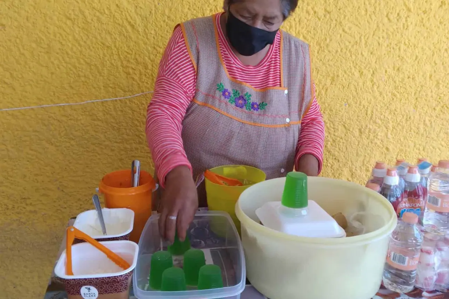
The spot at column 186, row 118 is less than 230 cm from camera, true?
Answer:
yes
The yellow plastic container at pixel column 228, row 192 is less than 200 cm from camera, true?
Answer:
yes
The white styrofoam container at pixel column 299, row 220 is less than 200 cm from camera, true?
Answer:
yes
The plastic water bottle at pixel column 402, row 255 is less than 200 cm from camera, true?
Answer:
yes
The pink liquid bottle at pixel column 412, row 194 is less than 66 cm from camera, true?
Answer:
no
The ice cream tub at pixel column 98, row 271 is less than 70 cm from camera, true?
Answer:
no
